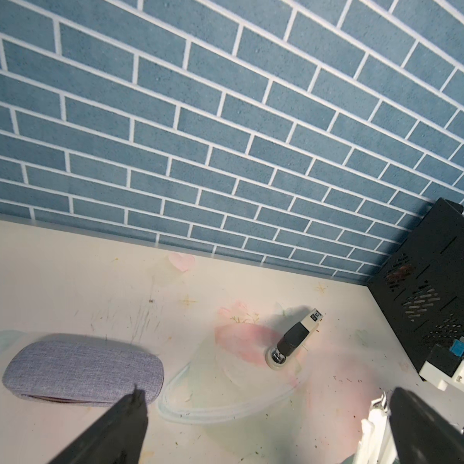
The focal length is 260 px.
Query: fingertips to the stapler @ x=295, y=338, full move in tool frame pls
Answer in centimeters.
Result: Right 4.7 centimeters, down 22.5 centimeters and forward 25.4 centimeters.
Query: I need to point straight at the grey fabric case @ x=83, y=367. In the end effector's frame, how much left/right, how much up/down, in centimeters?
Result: Left 21.6 centimeters and down 16.6 centimeters.
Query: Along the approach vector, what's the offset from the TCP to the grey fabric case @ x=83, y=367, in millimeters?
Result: 152 millimeters.
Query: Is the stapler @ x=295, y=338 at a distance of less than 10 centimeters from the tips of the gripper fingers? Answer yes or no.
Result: No.
